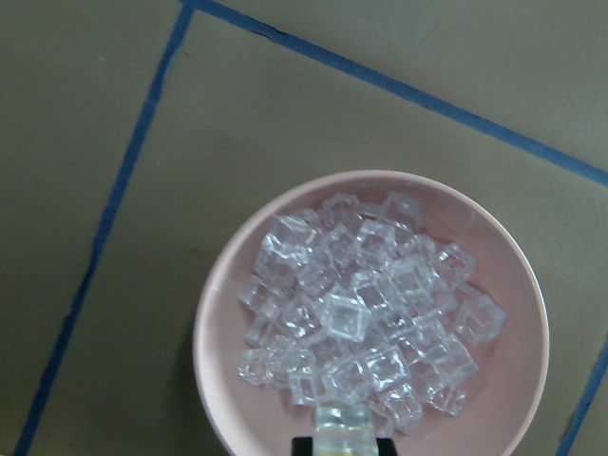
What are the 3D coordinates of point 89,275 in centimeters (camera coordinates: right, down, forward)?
(-16.5, 3.7, 33.7)

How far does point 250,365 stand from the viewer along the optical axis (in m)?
0.299

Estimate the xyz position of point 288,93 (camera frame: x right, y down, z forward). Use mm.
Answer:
(-13, -100, 331)

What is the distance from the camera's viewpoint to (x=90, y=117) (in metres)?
0.328

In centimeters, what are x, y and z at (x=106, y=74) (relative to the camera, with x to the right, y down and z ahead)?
(-14.7, -11.3, 32.5)

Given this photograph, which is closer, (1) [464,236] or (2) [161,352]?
(1) [464,236]

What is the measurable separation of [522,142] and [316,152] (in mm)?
160

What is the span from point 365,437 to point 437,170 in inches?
9.43

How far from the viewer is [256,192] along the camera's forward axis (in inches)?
13.24

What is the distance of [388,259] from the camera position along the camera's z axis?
27.7cm

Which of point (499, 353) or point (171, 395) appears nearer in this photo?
point (499, 353)

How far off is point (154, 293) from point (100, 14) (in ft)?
0.691

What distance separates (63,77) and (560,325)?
431mm

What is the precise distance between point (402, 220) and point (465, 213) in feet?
0.133

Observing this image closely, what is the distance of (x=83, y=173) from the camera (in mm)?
331

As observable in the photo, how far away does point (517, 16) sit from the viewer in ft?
1.092

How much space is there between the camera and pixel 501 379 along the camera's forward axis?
0.283 metres

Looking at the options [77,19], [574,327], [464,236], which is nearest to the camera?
[464,236]

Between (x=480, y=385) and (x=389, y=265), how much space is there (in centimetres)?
10.6

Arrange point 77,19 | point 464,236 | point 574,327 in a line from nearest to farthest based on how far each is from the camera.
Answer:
point 464,236 < point 77,19 < point 574,327

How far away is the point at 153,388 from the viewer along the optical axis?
0.346 meters

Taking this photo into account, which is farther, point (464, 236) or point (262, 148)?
point (262, 148)

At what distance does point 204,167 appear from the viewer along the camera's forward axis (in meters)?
0.333
